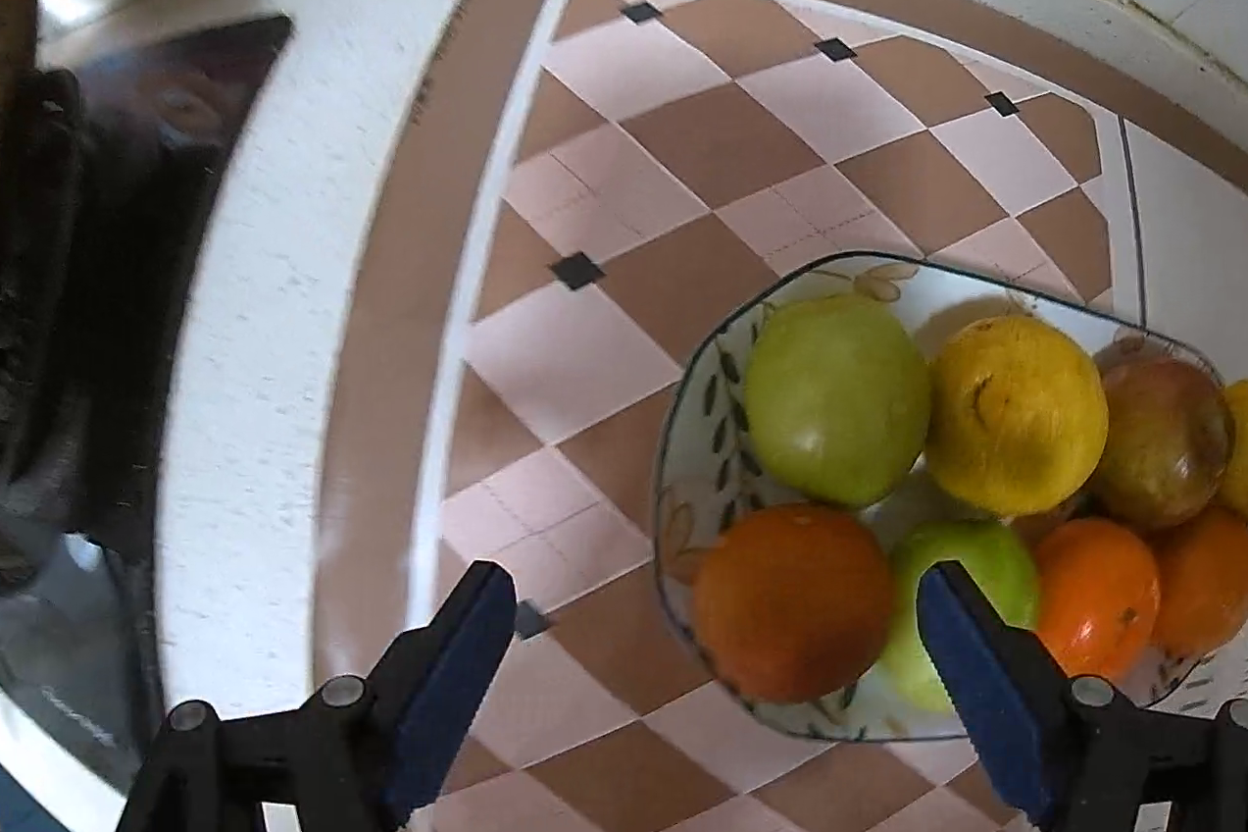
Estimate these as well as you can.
1. Which is the more faraway one, the fruit at (x=836, y=376) or the large patterned white bowl?
the large patterned white bowl
2. How wide is the fruit at (x=836, y=376), so I know how far to open the claw?
5.1 cm
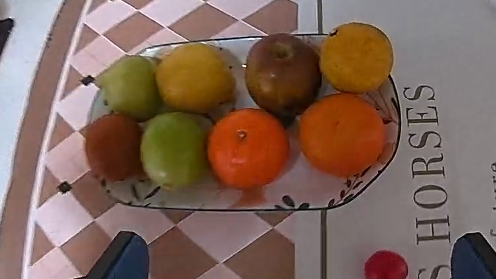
3. How wide is the yellow citrus fruit at (x=358, y=52), so I know how far to open the claw?
5.6 cm
